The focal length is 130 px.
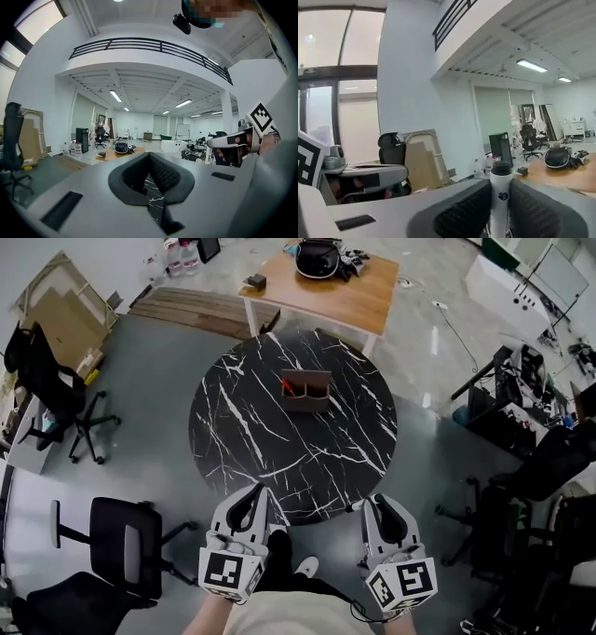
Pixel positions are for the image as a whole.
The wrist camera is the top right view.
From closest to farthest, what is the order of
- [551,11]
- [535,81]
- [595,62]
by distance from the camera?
[551,11]
[595,62]
[535,81]

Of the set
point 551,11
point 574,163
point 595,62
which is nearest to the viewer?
point 574,163

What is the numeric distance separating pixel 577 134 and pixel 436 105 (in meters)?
6.074

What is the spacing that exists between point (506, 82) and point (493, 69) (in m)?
1.275

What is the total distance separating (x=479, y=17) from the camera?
1.513m

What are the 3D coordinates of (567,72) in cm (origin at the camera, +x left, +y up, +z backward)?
(-421.5, 177.7, -338.8)

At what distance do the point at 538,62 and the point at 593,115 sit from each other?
3.894 metres

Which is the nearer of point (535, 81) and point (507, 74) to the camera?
point (507, 74)

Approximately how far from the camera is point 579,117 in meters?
3.963

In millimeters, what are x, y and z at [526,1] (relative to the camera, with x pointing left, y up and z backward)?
(-718, 1291, -972)

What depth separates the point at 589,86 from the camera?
11.166 feet

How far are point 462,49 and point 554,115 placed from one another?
5.735m

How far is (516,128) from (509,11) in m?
4.481

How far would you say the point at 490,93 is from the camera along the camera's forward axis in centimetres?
437.6

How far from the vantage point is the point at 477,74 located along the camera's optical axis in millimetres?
4033

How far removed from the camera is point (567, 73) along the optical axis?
11.244 feet

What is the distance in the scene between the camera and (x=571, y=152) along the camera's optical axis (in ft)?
4.023

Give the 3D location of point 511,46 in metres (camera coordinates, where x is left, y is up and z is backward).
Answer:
(-1.220, 1.531, -2.337)

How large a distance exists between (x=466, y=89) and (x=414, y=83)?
57.75 inches

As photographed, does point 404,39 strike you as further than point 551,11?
Yes

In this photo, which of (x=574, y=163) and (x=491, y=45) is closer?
(x=574, y=163)

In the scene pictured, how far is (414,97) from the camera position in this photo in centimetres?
330.1

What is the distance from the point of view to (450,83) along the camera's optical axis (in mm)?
3700
